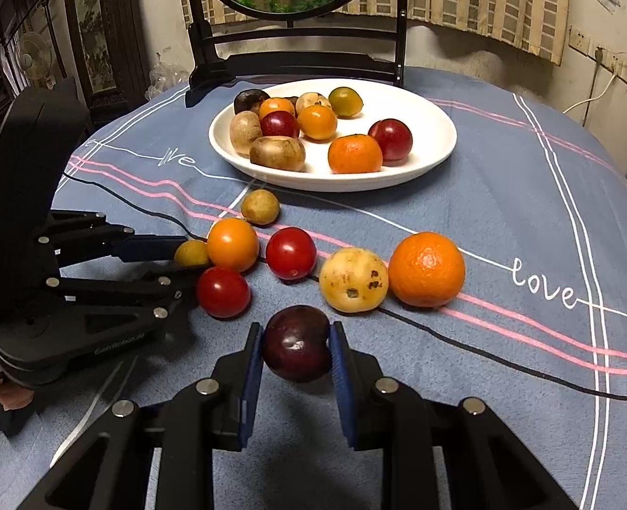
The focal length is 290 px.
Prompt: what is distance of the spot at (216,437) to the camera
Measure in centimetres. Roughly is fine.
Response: The spot at (216,437) sits about 6 cm away.

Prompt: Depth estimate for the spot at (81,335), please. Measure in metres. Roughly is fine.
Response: Looks like 0.08 m.

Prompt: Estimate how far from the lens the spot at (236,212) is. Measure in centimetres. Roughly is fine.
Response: Maybe 23 cm.

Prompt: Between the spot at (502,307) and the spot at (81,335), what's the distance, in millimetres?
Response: I get 224 mm.

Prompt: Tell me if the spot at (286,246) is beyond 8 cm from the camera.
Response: Yes

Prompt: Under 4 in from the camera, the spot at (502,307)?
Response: No

